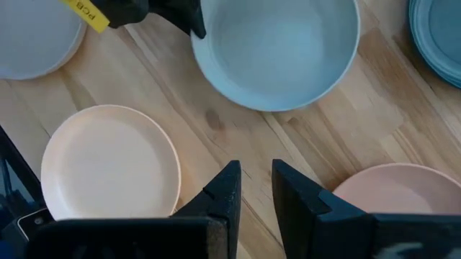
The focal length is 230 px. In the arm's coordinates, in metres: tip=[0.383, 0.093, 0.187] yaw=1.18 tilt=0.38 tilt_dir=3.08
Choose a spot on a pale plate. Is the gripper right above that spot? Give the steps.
Pale plate: pixel (111, 176)
Where the gripper would land: (262, 144)
Offset right in the image ≈ -0.204 m
Offset up in the image ≈ -0.044 m
Image right, in the arm's axes = (cos(yaw), sin(yaw)) = (cos(1.18), sin(1.18)) = (0.381, 0.925)
Image up, in the arm's axes = (-sin(yaw), cos(yaw)) = (-0.925, 0.381)
Move = offset right × image right + offset up × image up = -0.204 × (0.381, 0.925) + (-0.044) × (-0.925, 0.381) = (-0.037, -0.205) m
Target = tip + move = (0.383, 0.093) + (-0.037, -0.205) = (0.346, -0.112) m
Length of the move = √((-0.037)² + (-0.205)²) = 0.208 m
Lined up (within 0.02 m)? 0.208 ≥ 0.02, so no
